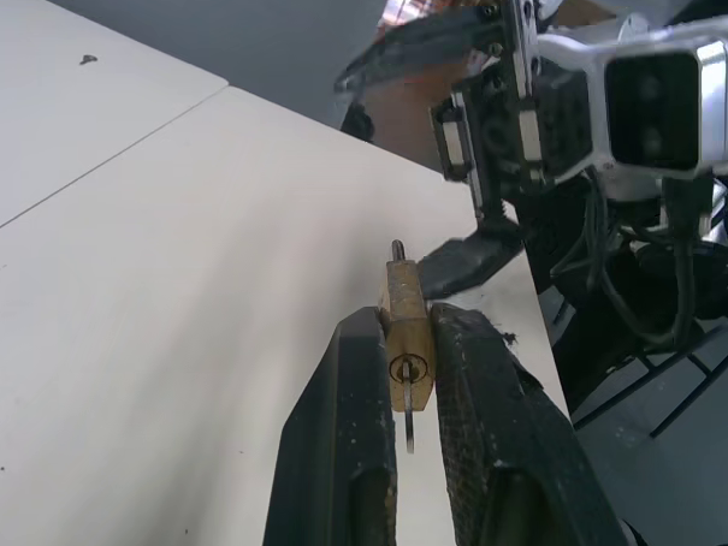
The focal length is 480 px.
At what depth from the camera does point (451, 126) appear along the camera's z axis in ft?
0.615

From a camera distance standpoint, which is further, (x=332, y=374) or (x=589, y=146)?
(x=589, y=146)

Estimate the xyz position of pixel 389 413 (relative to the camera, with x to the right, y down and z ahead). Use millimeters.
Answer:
(3, 20, 66)

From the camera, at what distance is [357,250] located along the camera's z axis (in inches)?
14.86

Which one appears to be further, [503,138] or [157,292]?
[157,292]

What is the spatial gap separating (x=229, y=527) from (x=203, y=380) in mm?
72

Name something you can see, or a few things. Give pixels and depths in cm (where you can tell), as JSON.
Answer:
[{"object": "brass padlock", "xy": [402, 312], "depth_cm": 9.9}, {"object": "key", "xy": [407, 429]}]

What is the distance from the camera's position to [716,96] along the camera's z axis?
0.472 ft

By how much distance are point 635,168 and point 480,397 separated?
14.2 centimetres

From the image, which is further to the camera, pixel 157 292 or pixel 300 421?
pixel 157 292

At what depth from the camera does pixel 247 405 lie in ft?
0.761

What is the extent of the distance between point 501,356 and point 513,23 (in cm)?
13.4

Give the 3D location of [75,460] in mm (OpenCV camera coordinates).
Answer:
(-115, 75, 185)

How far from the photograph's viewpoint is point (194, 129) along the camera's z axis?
43.9 cm

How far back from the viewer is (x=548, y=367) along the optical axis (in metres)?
0.348

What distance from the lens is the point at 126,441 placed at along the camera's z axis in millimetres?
198

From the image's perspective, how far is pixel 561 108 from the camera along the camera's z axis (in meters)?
0.167
